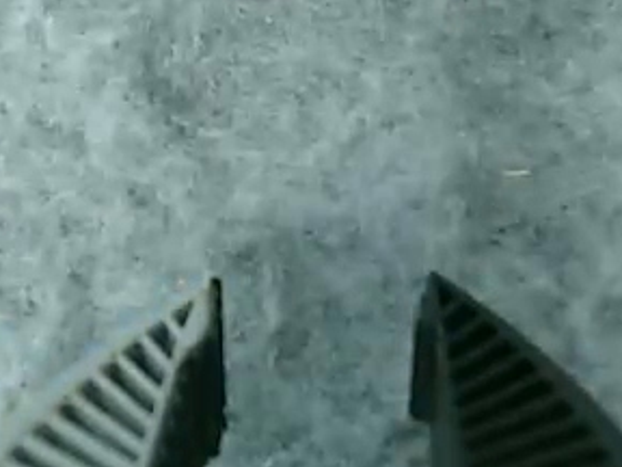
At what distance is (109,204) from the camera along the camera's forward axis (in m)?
0.16

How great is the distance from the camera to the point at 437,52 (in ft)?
0.52

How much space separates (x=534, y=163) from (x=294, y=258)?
0.04 metres

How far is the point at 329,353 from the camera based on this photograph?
0.502 feet

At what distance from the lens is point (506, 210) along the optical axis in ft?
0.51

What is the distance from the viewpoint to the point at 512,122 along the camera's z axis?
6.14 inches

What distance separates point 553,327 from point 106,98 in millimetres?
81

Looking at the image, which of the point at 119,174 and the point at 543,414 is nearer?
the point at 543,414

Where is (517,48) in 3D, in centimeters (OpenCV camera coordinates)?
(3.4, -3.0, 15.7)

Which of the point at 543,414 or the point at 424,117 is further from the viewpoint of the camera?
the point at 424,117

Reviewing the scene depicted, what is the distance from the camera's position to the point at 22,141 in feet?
0.53

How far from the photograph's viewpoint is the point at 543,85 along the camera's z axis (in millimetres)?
156

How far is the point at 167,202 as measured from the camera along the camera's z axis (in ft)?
0.52

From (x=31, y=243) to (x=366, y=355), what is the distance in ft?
0.19

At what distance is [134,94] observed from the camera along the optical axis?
0.16 metres

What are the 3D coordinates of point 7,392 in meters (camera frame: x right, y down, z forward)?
(-0.048, 0.025, 0.155)

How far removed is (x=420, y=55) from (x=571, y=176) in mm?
31

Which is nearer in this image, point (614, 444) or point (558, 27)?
point (614, 444)

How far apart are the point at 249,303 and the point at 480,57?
0.06 m

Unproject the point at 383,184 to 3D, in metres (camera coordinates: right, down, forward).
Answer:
(0.012, -0.008, 0.156)
